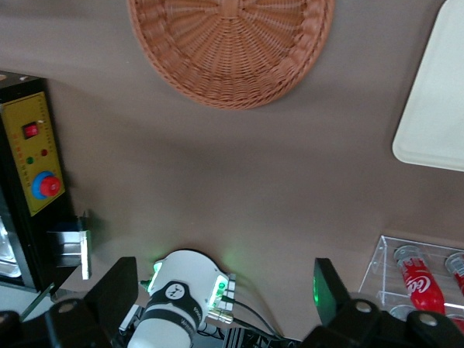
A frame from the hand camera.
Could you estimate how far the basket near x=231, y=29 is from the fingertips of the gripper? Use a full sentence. The basket lies roughly 40 cm from the fingertips.
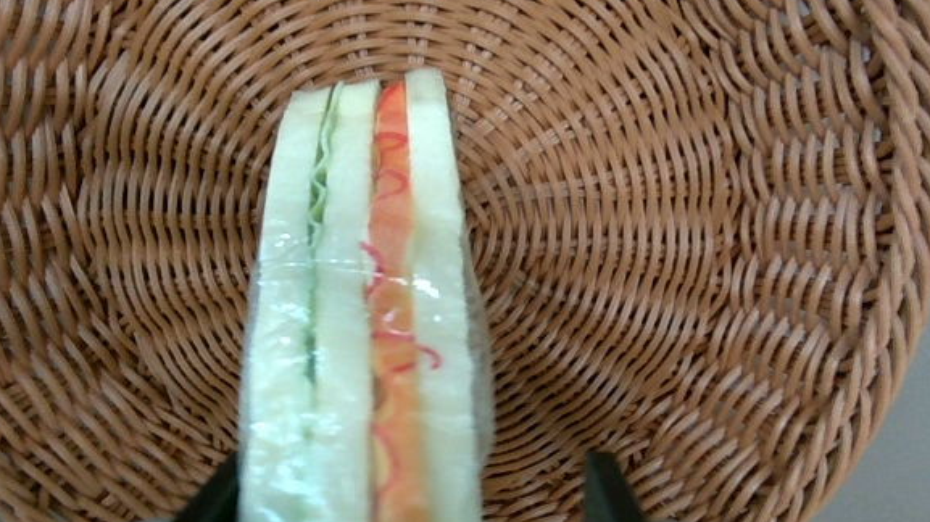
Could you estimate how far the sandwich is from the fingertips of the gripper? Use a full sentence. The sandwich lies roughly 5 cm from the fingertips.
